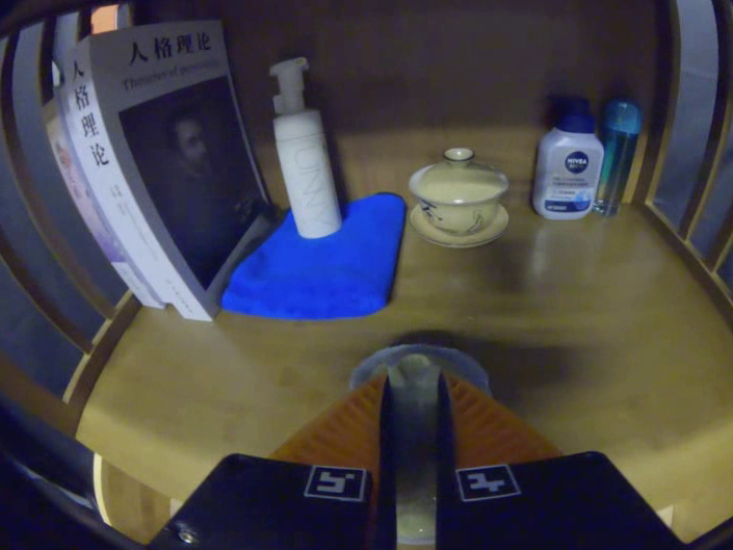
The lidded tea bowl at column 459, row 190 from the wooden countertop at column 577, row 323, distance? Answer in a sentence. The estimated distance from the wooden countertop at column 577, row 323 to the lidded tea bowl at column 459, row 190 is 14.4 cm.
Please tell me the depth of the slim blue bottle at column 617, row 152 as seen from the camera. Answer in a sentence. Relative to the camera, the slim blue bottle at column 617, row 152 sits at a depth of 23.2 cm.
Need depth of the blue cap at column 573, row 118 from the camera. Answer in a sentence. From the look of it, the blue cap at column 573, row 118 is 21.4 cm from the camera.
Which would the camera see as farther away: the lidded tea bowl at column 459, row 190 or the wooden countertop at column 577, row 323? Answer in a sentence. Of the lidded tea bowl at column 459, row 190 and the wooden countertop at column 577, row 323, the one sitting further away is the lidded tea bowl.
